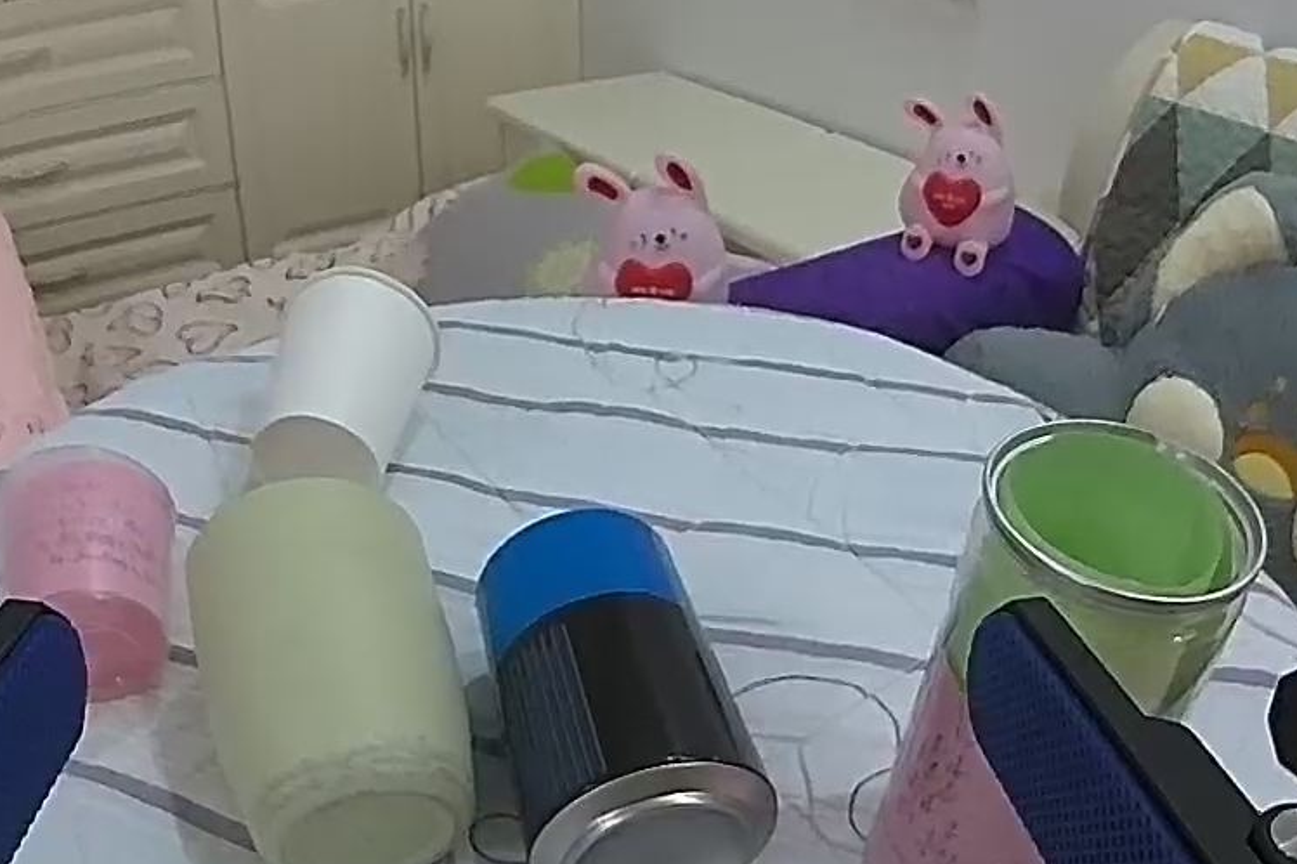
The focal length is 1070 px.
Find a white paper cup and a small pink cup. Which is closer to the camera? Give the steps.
White paper cup: at (354, 360), depth ≈ 42.9 cm
Small pink cup: at (85, 524), depth ≈ 33.1 cm
Depths: 33.1 < 42.9
Answer: small pink cup
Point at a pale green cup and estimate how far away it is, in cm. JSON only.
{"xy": [1096, 517], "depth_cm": 22.4}
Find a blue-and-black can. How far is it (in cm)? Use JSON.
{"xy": [644, 792], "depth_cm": 23.3}
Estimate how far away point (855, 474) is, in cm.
43.3
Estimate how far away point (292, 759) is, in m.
0.245
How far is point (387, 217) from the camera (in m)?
2.260
